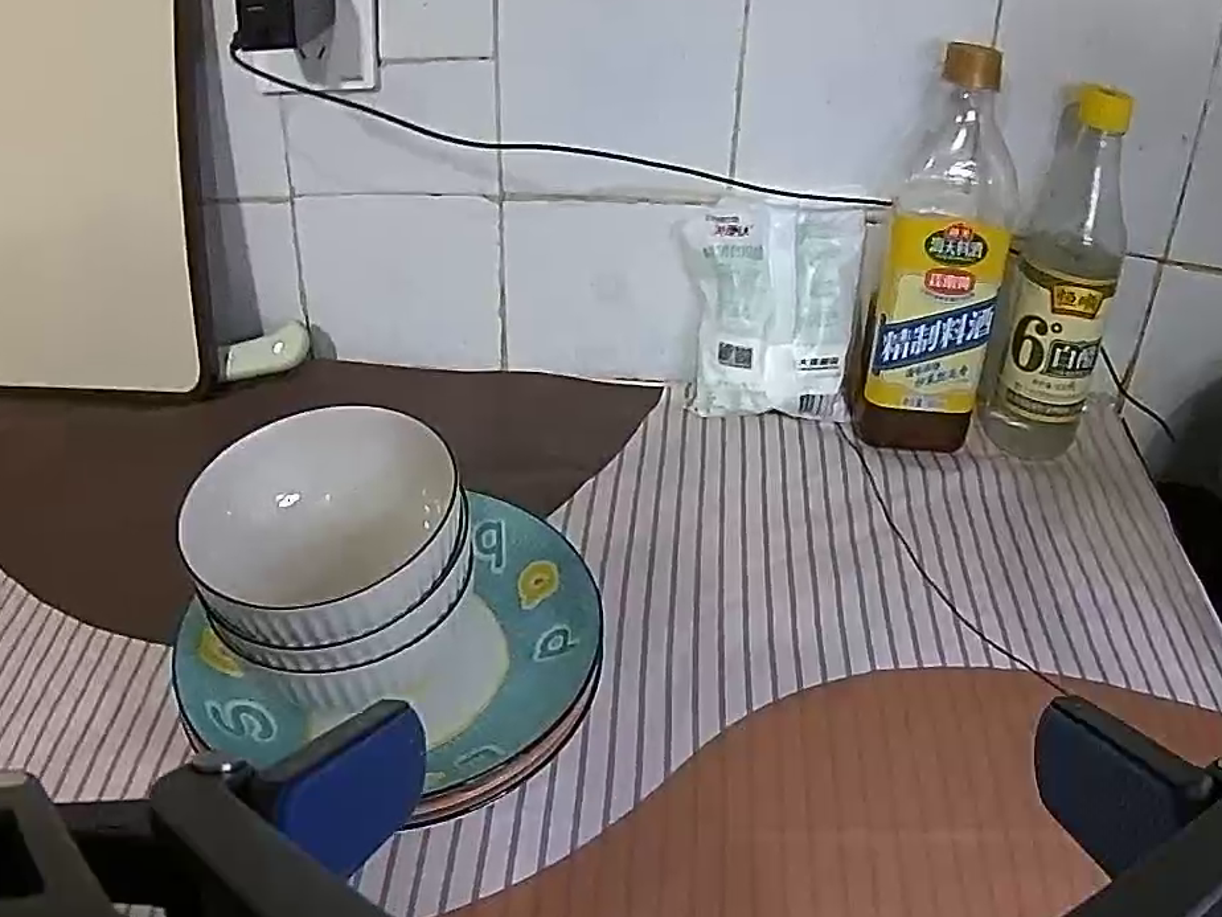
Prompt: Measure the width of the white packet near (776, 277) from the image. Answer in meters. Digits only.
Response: 0.097

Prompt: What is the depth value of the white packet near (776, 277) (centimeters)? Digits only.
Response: 61.8

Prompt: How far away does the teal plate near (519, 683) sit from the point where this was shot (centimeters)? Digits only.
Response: 42.8

